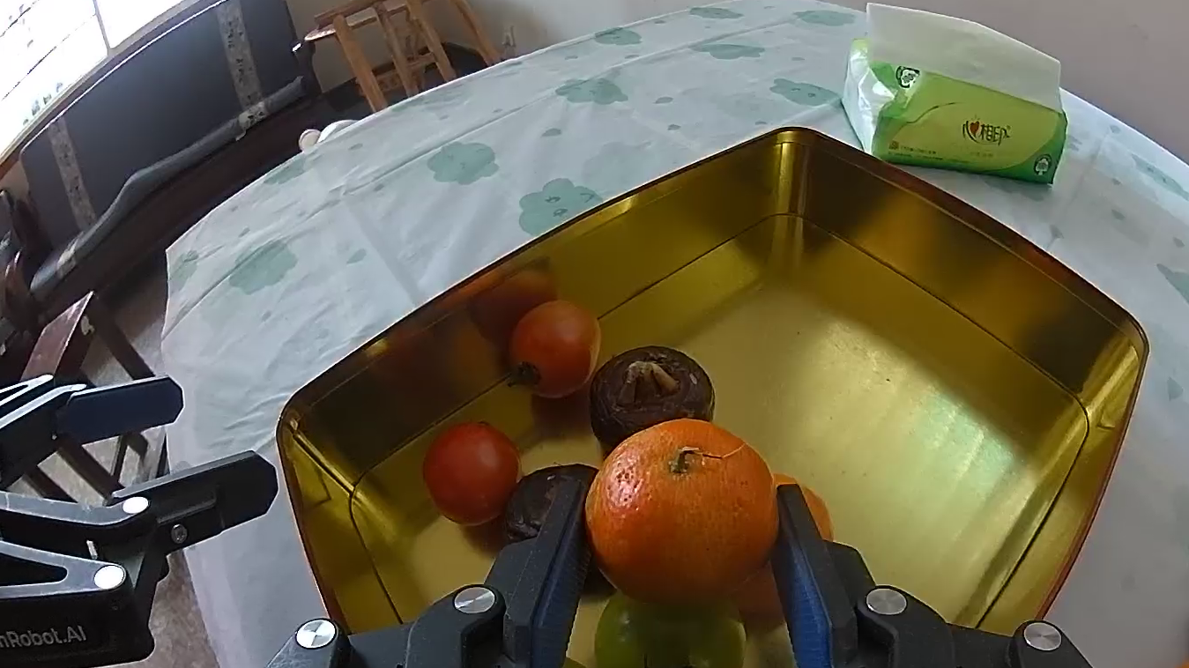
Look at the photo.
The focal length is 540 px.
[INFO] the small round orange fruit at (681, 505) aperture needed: 3.8 centimeters
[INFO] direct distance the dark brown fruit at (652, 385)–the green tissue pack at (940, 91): 24.3 centimeters
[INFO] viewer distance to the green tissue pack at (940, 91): 25.6 centimeters
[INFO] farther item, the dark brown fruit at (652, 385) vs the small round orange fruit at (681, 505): the dark brown fruit
